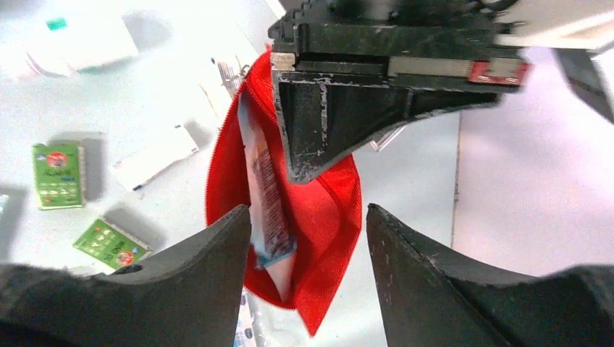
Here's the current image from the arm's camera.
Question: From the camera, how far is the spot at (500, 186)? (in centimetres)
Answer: 46cm

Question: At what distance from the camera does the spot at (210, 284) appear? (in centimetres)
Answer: 9cm

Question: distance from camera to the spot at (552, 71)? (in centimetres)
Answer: 39cm

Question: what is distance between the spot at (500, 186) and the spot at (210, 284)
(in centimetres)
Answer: 48cm

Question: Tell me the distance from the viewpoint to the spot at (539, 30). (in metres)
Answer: 0.11m

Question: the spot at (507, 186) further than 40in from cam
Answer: no

